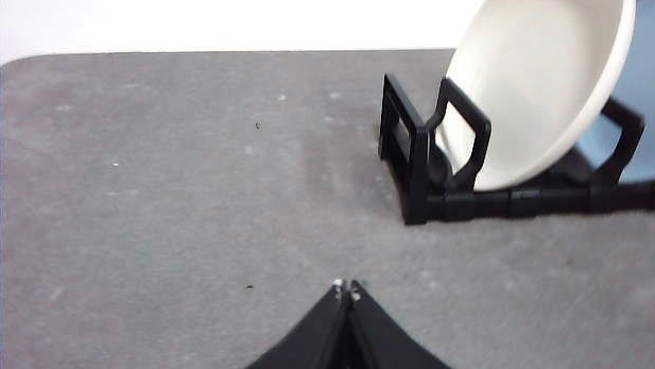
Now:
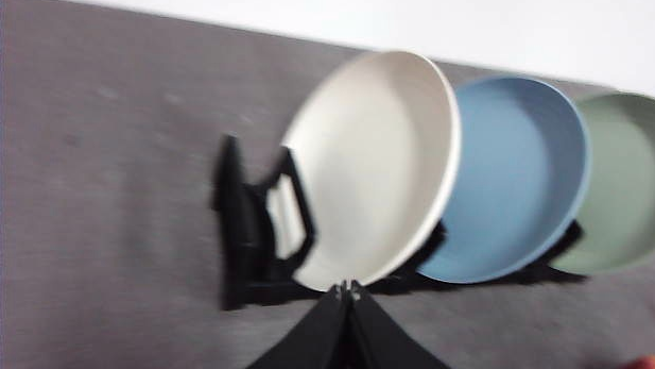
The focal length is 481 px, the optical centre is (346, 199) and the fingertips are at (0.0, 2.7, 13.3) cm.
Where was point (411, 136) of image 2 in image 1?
[577, 21]
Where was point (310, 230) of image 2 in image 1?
[479, 125]
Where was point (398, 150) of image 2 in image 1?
[567, 38]
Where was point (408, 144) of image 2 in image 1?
[577, 27]
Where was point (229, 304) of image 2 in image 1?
[410, 220]
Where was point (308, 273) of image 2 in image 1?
[487, 183]
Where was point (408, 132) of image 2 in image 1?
[573, 20]
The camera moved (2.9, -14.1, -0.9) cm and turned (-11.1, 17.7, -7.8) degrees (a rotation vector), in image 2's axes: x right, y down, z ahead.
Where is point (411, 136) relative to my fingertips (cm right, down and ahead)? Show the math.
In image 1: (577, 21)
Lens distortion: small
Corrected for the turn = (577, 21) rotated by (11.1, -17.7, 7.8) degrees = (452, -45)
Shift in y = -45 - 136 = -181 px
Pixels from centre = -45 - 199 = -244 px
Depth = (focal length · move down - pixels from centre · move ahead) / shift = (481 · (-14.1) - (-244) · (-0.9)) / (-181) = (-6782.1 - 219.6) / (-181) = -7001.7 / (-181) = 38.7 cm
Right of the camera = (x - centre x) · depth / focal length = (411 - 346) · 38.7 / 481 = 5.2 cm
Down from the camera = (y - centre y) · depth / focal length = (136 - 199) · 38.7 / 481 = -5.1 cm
From the fingertips = (right, down, depth) - fingertips = (5.2, -5.1, 38.7) - (0.0, 2.7, 13.3) = (5.2, -7.8, 25.4) cm
Would the fingertips close on that exact spot? no
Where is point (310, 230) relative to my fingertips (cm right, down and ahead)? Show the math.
In image 1: (479, 125)
Lens distortion: small
Corrected for the turn = (479, 125) rotated by (11.1, -17.7, 7.8) degrees = (345, 39)
Shift in y = 39 - 230 = -191 px
Pixels from centre = 39 - 199 = -160 px
Depth = (focal length · move down - pixels from centre · move ahead) / shift = (481 · (-14.1) - (-160) · (-0.9)) / (-191) = (-6782.1 - 144) / (-191) = -6926.1 / (-191) = 36.3 cm
Right of the camera = (x - centre x) · depth / focal length = (310 - 346) · 36.3 / 481 = -2.7 cm
Down from the camera = (y - centre y) · depth / focal length = (230 - 199) · 36.3 / 481 = 2.3 cm
From the fingertips = (right, down, depth) - fingertips = (-2.7, 2.3, 36.3) - (0.0, 2.7, 13.3) = (-2.7, -0.4, 23.0) cm
Would the fingertips close on that exact spot? no
